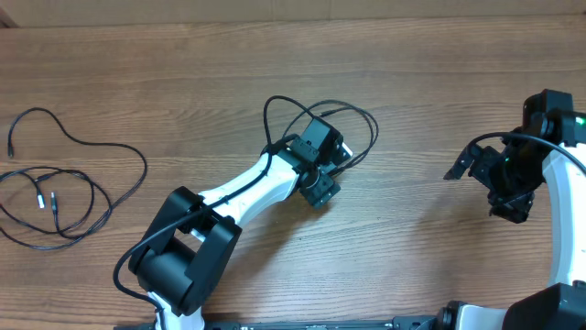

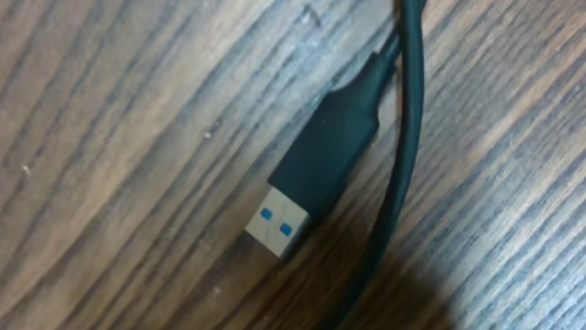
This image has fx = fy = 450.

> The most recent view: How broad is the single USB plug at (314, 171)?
1.5 centimeters
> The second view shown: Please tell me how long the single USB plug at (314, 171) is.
5.2 centimeters
